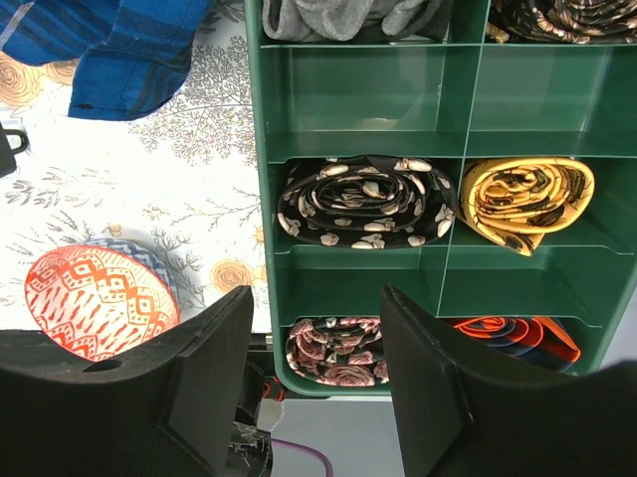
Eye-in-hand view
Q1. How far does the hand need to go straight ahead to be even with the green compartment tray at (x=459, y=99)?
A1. about 136 mm

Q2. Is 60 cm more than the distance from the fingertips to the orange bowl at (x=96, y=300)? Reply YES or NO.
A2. YES

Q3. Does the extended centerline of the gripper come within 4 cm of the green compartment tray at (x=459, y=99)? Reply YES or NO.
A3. NO

